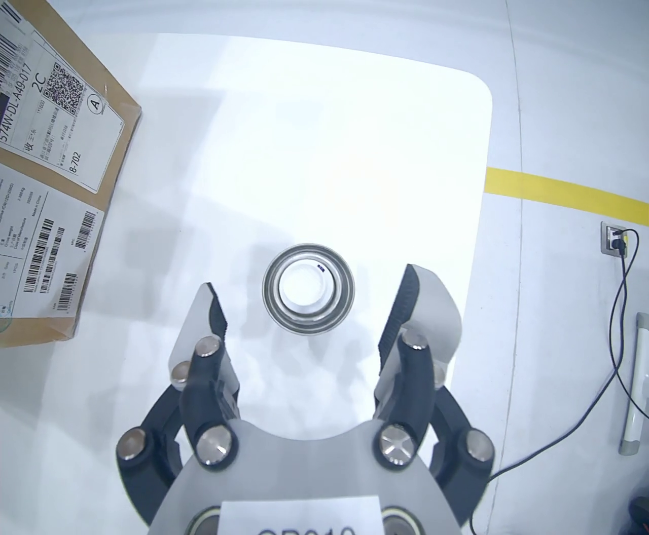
Input: In terms of distance to the camera, which is greater: the white table at pixel 305,126 or the labelled cardboard box at pixel 56,167?
Output: the white table
Input: Find the distance between the white tabletop at pixel 305,152 and the camera. I need it in centimeters.
Output: ~22.9 centimetres
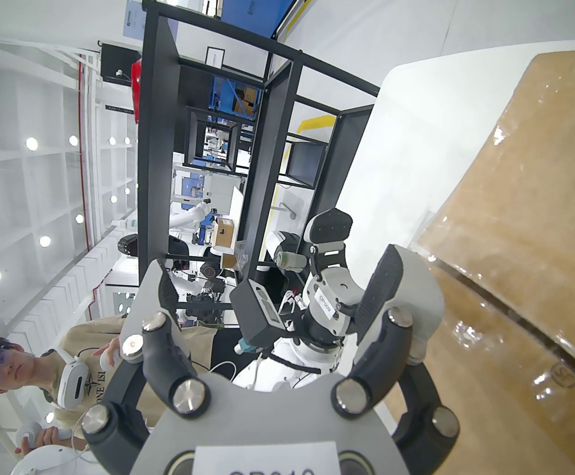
Input: In terms of distance to the camera, which is greater: the point at 480,94 or the point at 84,133?
Output: the point at 84,133
Input: Find the distance between the point at 319,7 and the camera. I need it in centimeters.
Output: ~216.4 centimetres
